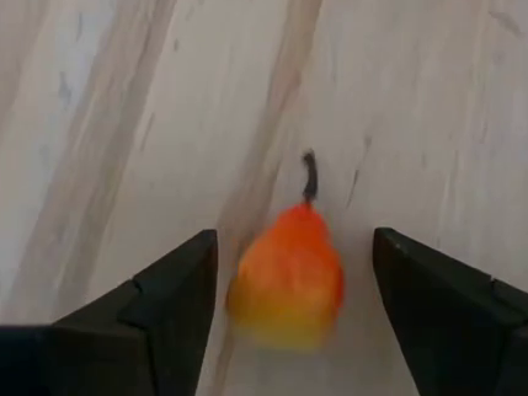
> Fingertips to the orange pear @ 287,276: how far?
Close to 1.8 cm.
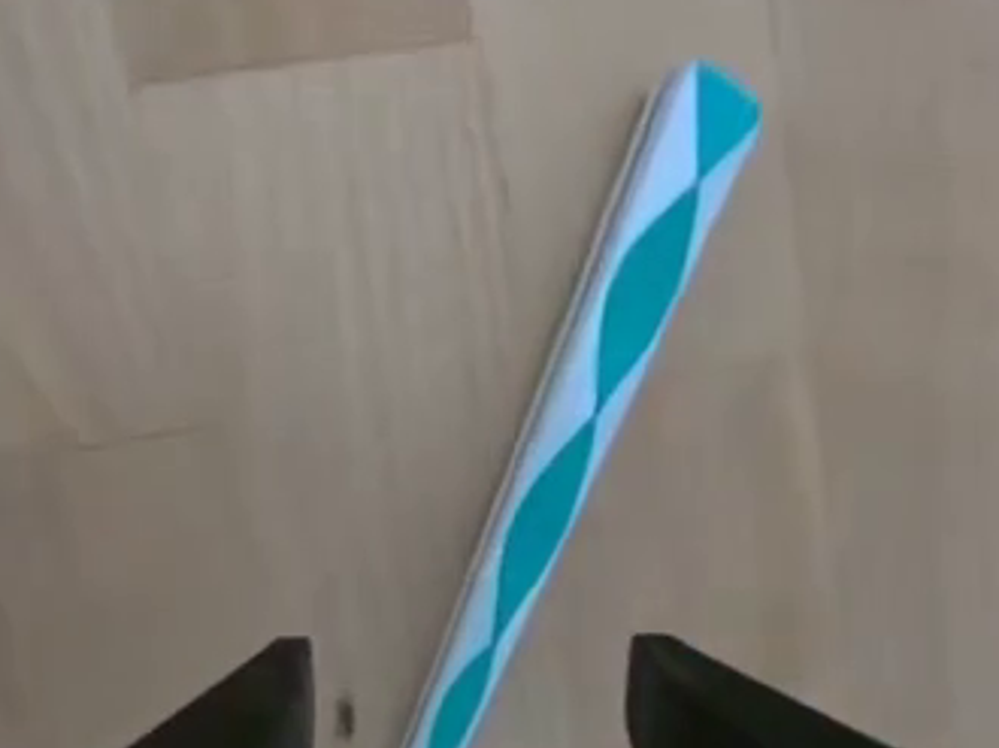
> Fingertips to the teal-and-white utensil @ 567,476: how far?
Close to 4.5 cm.
